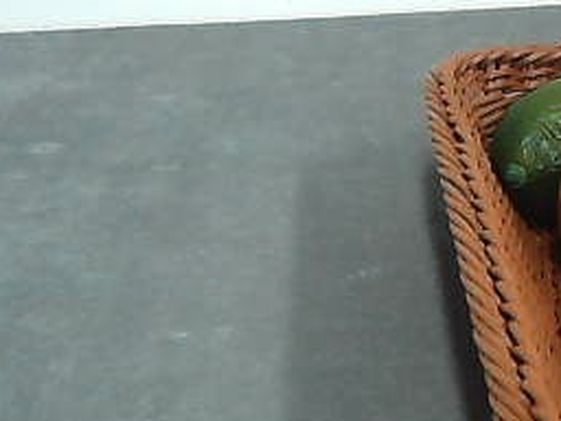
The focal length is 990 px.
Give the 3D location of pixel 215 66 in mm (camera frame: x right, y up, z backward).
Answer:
(-40, 90, -649)

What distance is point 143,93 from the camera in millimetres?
615

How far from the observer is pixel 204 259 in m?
0.42

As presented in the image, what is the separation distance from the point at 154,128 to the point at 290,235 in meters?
0.15

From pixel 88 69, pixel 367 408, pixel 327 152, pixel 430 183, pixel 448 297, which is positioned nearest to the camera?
pixel 367 408

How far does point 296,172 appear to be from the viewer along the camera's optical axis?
19.60 inches

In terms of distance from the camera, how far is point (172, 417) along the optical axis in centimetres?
32.9

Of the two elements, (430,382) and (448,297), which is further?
(448,297)

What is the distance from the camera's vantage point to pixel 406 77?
610 millimetres

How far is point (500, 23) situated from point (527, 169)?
0.33 meters

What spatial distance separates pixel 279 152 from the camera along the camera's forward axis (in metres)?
0.52

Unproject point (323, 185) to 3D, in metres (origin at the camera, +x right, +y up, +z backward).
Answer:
(0.021, 0.012, -0.482)

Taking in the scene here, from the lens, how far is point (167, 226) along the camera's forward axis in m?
0.45

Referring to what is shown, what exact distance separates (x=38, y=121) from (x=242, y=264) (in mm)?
213

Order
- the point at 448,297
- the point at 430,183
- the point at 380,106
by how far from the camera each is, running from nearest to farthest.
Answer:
the point at 448,297 < the point at 430,183 < the point at 380,106

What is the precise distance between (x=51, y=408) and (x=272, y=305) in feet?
0.31

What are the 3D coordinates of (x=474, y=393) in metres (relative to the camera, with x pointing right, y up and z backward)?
(0.065, -0.062, -0.328)

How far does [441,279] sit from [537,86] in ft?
0.35

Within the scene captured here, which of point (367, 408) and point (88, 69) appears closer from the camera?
point (367, 408)

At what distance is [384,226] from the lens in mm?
439

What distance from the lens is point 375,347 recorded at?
0.36m

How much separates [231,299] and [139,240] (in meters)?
0.07
